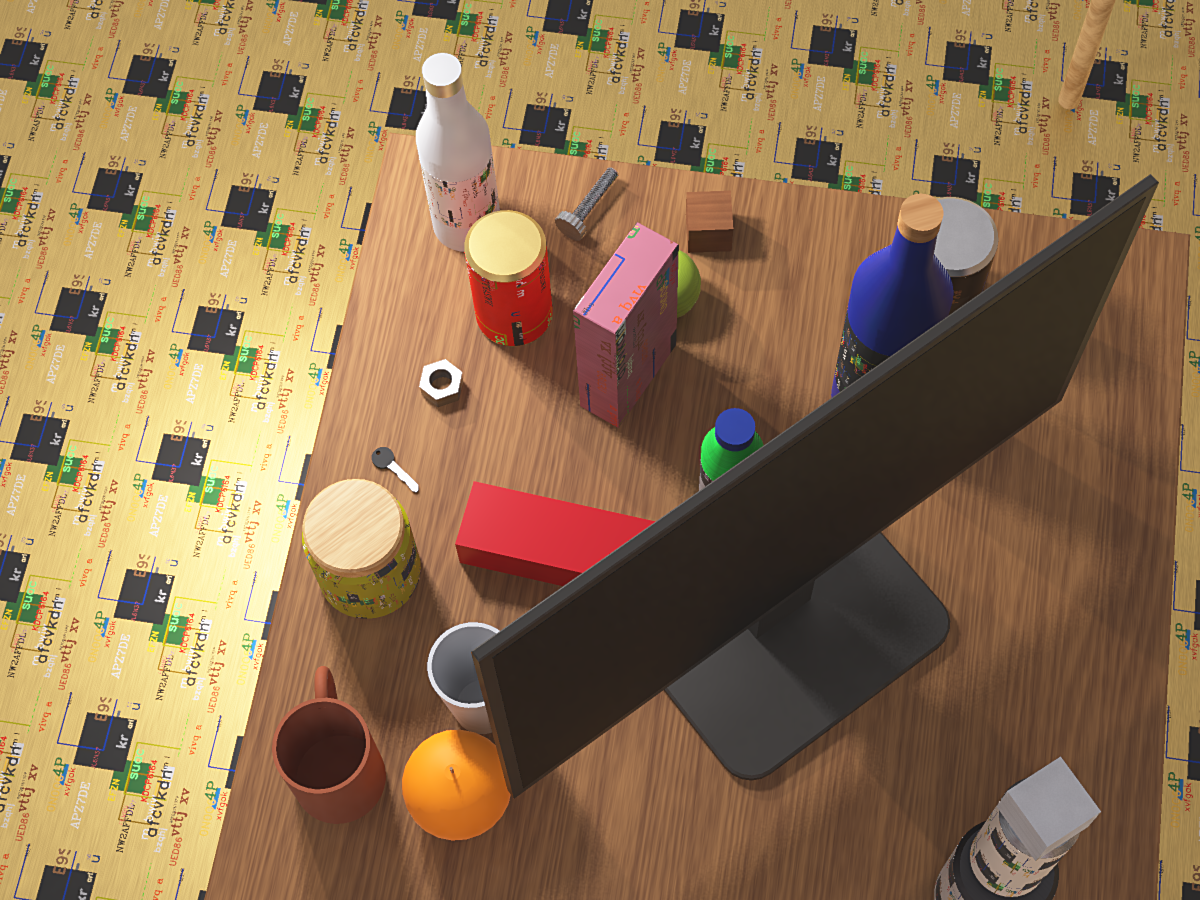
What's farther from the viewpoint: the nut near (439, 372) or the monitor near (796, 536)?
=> That's the nut.
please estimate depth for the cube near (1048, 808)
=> 1.23 meters.
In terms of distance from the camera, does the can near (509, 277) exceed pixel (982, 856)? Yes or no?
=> yes
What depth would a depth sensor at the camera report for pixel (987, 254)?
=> It's roughly 1.59 meters from the lens.
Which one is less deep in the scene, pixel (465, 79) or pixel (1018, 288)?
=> Pixel (1018, 288) is closer to the camera.
